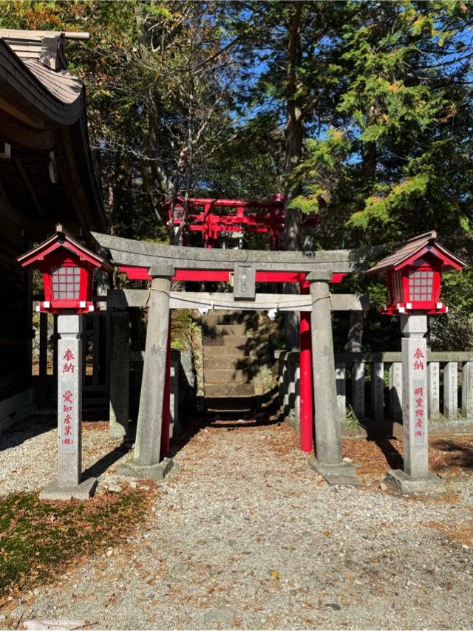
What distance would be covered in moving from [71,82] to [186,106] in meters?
5.64

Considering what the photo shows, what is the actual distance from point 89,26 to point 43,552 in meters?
12.8

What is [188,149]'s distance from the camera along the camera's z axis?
12.7 m

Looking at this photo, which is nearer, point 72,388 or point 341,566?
point 341,566

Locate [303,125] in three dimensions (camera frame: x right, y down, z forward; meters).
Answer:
(1.64, -4.65, 10.97)

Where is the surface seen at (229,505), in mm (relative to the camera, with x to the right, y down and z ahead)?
(-86, 2321, 5453)

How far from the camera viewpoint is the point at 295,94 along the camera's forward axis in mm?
8758

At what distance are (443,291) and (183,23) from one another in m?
10.1

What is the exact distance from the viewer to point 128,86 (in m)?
12.1

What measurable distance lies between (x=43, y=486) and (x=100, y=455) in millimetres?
1371

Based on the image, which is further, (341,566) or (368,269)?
(368,269)

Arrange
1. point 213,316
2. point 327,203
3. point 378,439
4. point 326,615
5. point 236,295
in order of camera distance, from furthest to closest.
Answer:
point 213,316 → point 327,203 → point 378,439 → point 236,295 → point 326,615

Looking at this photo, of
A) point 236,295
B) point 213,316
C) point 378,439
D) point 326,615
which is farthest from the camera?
point 213,316

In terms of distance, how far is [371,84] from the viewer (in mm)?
6820

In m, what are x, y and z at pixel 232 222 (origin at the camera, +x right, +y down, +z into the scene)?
(-0.15, -3.42, 16.47)

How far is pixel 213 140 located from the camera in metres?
12.7

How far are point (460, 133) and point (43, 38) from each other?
774 cm

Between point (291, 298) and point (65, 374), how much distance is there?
3.42 meters

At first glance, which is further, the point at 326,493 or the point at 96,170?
the point at 96,170

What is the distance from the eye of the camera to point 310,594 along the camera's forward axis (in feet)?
11.8

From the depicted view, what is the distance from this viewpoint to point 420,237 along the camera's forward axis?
595 cm

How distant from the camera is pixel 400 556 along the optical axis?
422 cm

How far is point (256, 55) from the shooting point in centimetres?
1018
